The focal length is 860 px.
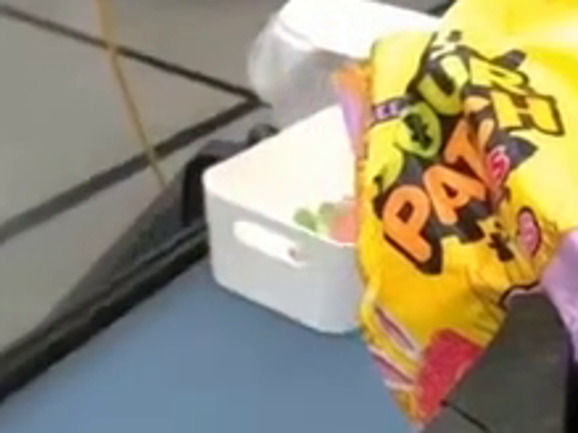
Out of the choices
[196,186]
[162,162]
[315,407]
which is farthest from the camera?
[162,162]

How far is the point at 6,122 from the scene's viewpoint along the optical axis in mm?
2778

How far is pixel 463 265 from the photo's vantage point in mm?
110

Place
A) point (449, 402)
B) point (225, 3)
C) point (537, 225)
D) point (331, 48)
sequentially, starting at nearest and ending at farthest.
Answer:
point (449, 402) < point (537, 225) < point (331, 48) < point (225, 3)

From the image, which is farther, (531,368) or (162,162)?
(162,162)

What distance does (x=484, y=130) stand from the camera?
0.11m

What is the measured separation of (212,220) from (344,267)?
0.344ft

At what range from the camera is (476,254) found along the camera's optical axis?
10.9cm

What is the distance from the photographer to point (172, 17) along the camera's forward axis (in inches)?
146.44

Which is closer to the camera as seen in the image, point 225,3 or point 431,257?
point 431,257

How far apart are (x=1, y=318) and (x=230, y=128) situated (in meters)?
1.11

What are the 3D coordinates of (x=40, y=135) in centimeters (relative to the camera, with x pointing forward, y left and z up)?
(272.6, 70.7, 23.9)

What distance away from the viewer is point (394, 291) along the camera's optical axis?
0.387ft

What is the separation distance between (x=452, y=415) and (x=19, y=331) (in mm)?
1967

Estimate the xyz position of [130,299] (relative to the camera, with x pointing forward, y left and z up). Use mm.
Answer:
(622, 103, -57)

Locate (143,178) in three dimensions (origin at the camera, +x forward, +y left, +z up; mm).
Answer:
(2550, 390, 109)

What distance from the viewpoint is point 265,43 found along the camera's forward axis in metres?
1.94

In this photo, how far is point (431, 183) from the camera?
0.11 metres

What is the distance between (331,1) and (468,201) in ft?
6.34

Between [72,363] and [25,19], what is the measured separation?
320.3 centimetres

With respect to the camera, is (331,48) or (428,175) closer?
(428,175)

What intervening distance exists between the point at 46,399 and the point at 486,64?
479 millimetres

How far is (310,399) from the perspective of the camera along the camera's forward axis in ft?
1.81
